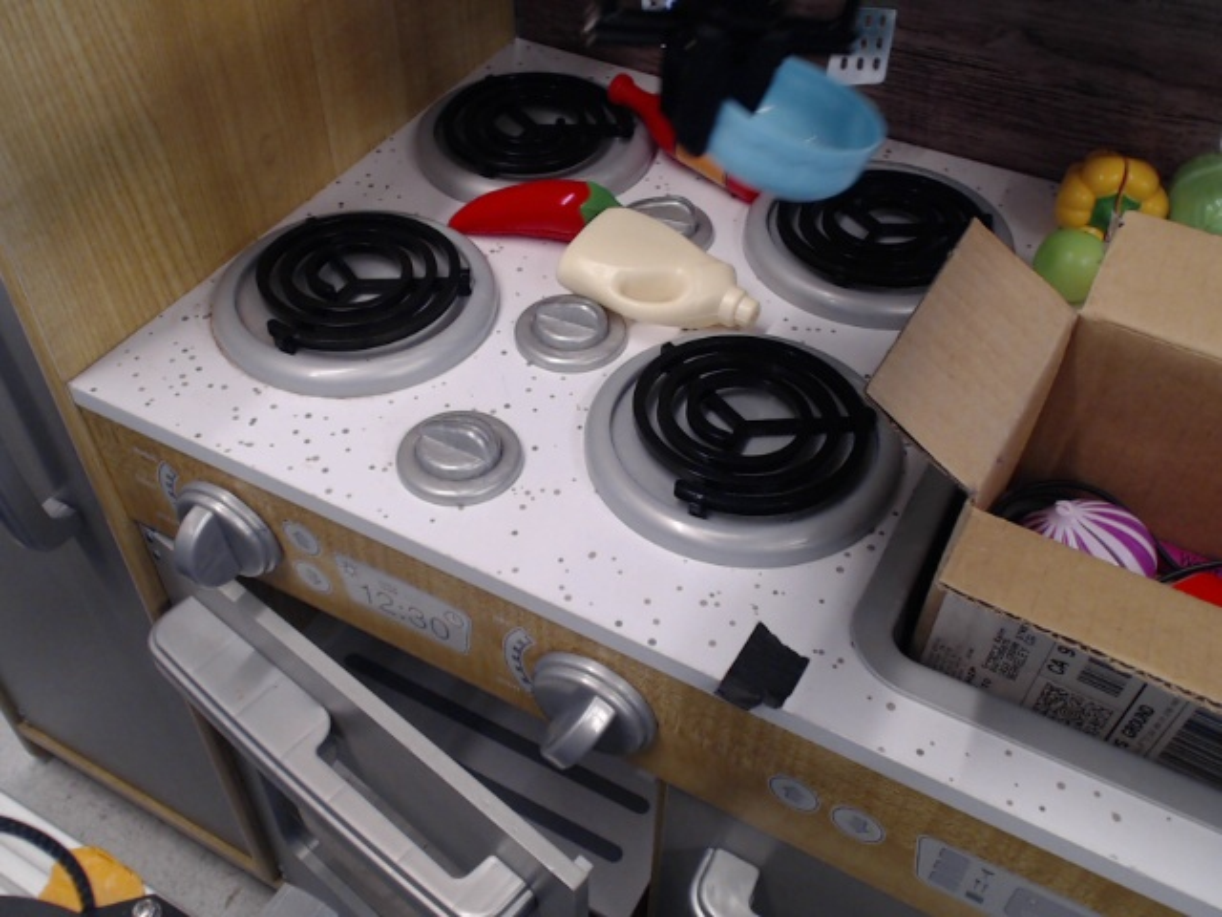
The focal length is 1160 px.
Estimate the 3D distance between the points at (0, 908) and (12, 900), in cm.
0.3
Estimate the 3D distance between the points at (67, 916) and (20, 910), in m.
0.011
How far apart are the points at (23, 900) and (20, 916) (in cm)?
0.4
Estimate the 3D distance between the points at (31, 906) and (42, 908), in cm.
0.3
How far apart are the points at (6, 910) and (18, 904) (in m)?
0.003
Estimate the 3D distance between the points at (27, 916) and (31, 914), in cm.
0.1
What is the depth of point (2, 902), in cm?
26.9
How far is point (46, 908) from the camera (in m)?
0.268
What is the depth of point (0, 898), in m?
0.270
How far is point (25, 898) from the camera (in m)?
0.270
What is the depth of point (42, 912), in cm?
26.8
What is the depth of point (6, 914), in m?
0.267
